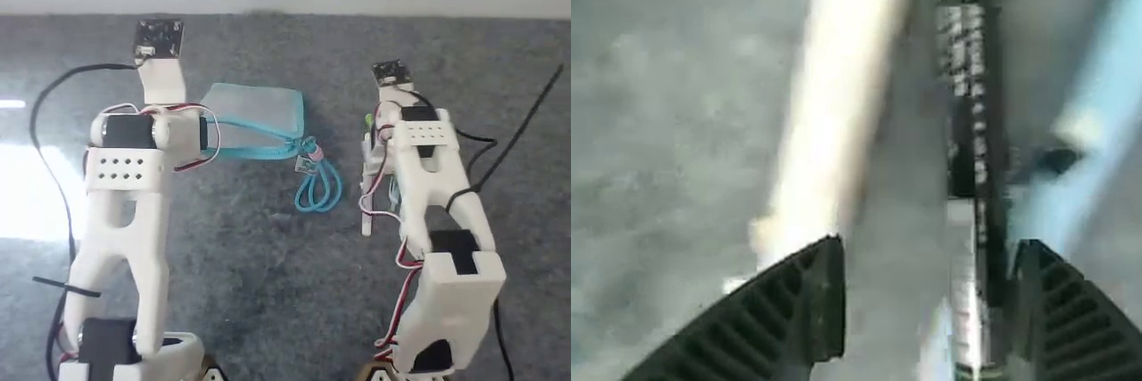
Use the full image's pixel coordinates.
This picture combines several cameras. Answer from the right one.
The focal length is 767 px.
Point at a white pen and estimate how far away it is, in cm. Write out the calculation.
Position in the image: (844, 42)
Edge pixels: (802, 52), (889, 73)
Apparent size = sqrt((889 - 802)**2 + (73 - 52)**2) = 89 px
Actual size ~ 1.6 cm
Distance = focal length * actual size / apparent size = 767 * 1.6 / 89 = 13.8 cm
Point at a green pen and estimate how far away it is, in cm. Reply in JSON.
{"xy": [962, 76], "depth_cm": 12.7}
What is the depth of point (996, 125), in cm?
12.9
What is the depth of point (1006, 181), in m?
0.13
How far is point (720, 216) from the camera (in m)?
0.14
